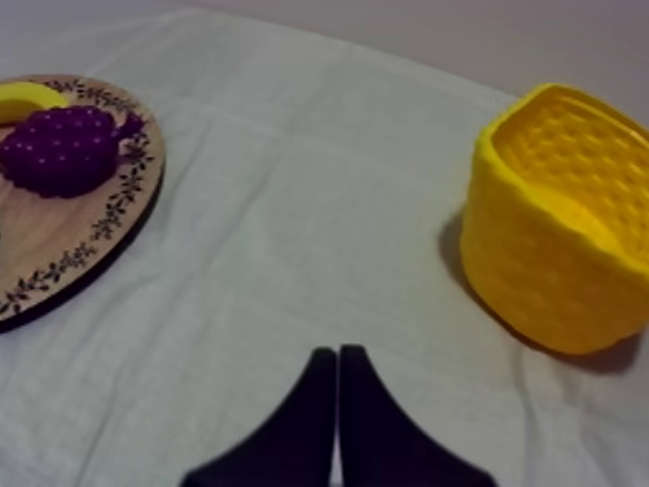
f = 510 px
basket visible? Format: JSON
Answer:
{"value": true}
